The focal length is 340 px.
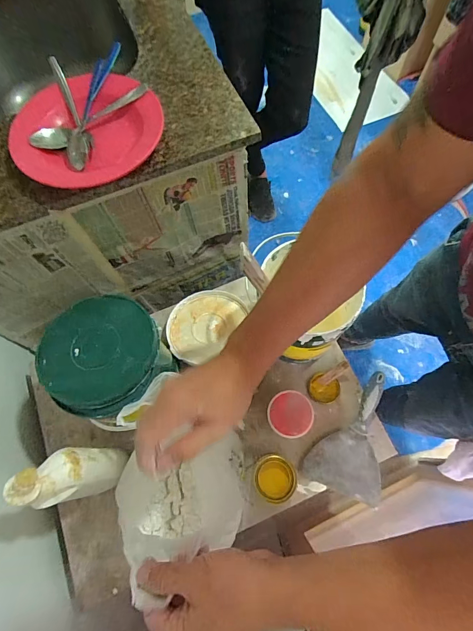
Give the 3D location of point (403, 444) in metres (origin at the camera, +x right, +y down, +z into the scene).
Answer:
(0.617, 0.475, 1.253)

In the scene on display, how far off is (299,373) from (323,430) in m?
0.12

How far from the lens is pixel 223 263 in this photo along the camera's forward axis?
893 mm

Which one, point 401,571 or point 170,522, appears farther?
point 170,522

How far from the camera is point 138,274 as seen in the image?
78.4 cm

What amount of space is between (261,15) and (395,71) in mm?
1500

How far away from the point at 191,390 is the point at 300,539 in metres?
0.93

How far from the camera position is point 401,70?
76.89 inches

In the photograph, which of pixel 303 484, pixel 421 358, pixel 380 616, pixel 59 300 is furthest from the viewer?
pixel 421 358

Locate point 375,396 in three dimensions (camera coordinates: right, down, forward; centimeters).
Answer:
(26.6, 15.3, 64.9)

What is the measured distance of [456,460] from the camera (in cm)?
67.0

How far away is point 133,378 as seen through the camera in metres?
0.50

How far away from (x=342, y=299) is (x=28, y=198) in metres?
0.46

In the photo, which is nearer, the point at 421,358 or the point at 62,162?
the point at 62,162

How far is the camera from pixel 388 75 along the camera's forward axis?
1950mm

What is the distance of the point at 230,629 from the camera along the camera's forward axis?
0.30 m

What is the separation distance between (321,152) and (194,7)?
42.15 inches

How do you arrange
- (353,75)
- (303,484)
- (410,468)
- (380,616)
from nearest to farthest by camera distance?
1. (380,616)
2. (303,484)
3. (410,468)
4. (353,75)

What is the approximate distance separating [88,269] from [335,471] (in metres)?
0.62

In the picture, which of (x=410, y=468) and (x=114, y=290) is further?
(x=410, y=468)

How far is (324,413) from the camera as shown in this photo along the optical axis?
675 mm

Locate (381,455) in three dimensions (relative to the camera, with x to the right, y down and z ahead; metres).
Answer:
(0.273, 0.263, 0.642)

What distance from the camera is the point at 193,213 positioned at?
680 mm
